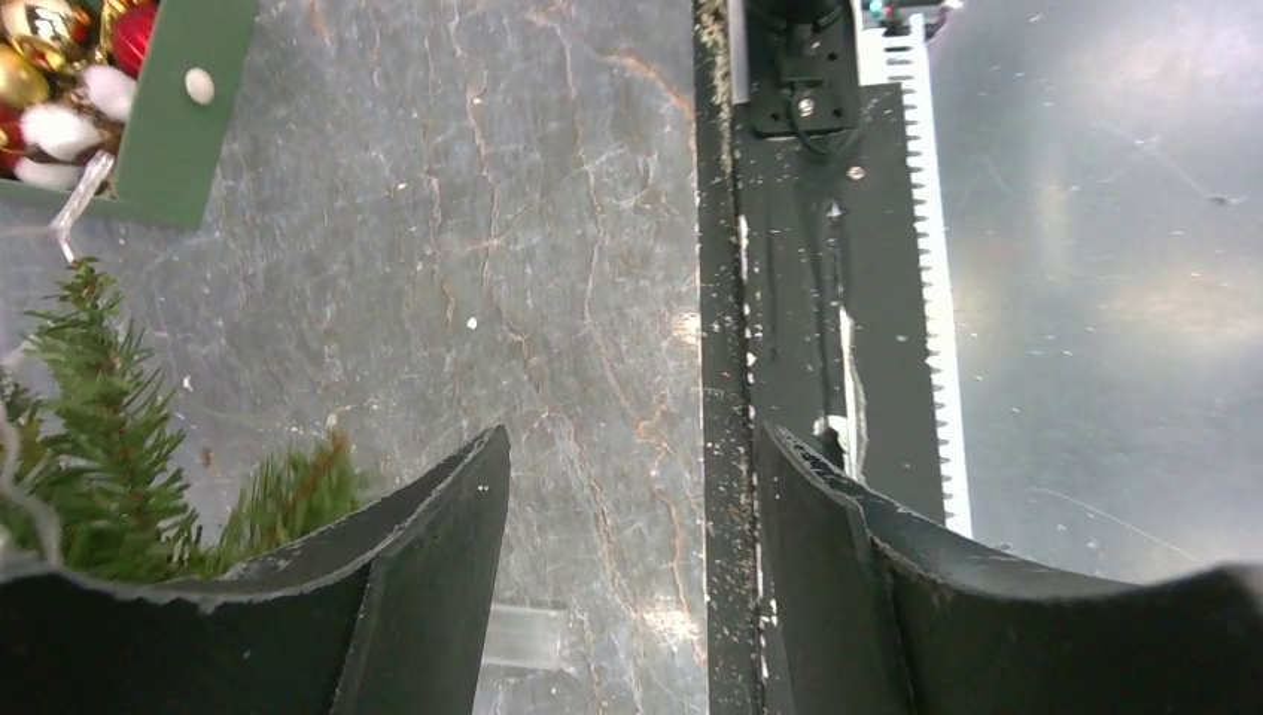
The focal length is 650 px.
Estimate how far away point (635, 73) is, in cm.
44.3
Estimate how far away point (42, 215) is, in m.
0.464
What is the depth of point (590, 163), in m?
0.436
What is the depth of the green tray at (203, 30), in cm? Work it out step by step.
Actual size ≈ 6.2 cm
Edge pixels: (138, 97), (228, 122)
Apparent size = sqrt((228 - 138)^2 + (122 - 97)^2) = 93 px
Distance from the camera = focal length * actual size / apparent size = 650 * 6.2 / 93 = 43.3 cm
